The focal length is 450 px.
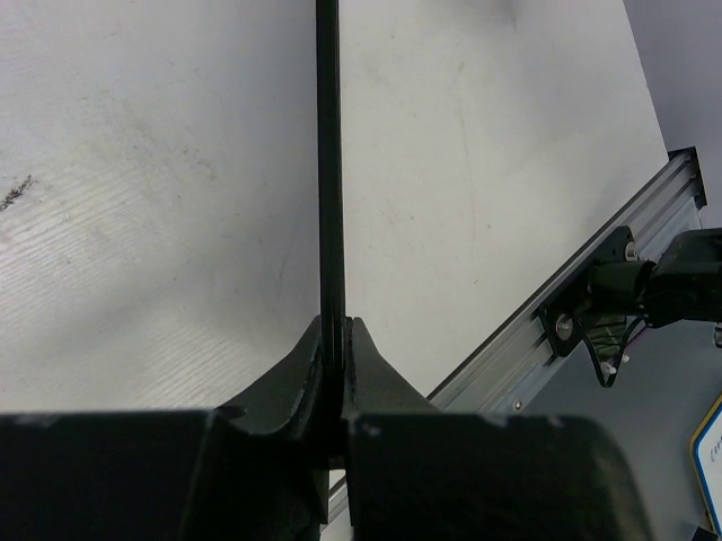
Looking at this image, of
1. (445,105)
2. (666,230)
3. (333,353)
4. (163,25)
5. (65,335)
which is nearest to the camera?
(333,353)

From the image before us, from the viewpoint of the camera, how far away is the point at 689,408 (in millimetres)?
649

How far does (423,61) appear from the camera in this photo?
0.397 m

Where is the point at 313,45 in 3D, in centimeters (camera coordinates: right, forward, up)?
(-3.5, 34.1, 17.8)

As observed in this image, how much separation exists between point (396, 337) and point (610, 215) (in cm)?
35.5

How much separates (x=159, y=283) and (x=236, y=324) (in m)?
0.058

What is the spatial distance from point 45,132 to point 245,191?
0.393 ft

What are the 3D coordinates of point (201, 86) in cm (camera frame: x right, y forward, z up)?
(-10.6, 29.8, 12.8)

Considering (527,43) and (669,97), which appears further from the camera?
(669,97)

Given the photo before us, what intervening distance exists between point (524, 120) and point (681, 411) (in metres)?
0.498

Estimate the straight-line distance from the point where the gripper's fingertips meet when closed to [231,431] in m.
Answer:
0.110

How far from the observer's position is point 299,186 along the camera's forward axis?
1.099 ft

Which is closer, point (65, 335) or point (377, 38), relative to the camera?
point (65, 335)

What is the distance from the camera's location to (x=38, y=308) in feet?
0.826

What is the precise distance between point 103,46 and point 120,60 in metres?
0.011

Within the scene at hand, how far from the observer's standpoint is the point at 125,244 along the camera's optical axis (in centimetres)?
27.5

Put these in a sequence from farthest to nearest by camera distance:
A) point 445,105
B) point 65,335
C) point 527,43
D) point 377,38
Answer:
point 527,43 > point 445,105 > point 377,38 > point 65,335

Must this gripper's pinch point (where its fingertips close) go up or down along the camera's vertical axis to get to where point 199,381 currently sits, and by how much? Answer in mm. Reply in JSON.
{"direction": "down", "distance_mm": 54}

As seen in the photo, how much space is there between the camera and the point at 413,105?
0.391m

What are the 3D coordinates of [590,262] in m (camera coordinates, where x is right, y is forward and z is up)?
(0.271, 0.515, 0.016)

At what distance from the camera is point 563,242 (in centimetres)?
50.1

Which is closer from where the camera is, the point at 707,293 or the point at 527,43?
the point at 707,293

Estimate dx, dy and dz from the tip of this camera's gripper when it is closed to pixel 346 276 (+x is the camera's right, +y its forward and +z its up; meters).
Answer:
(-0.004, 0.207, 0.016)

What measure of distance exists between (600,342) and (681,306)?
117 mm

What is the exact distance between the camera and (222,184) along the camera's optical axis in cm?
30.6

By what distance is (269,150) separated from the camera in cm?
32.3

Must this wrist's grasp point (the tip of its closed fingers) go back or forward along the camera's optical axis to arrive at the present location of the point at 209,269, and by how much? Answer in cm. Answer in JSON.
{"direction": "forward", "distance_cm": 15.2}
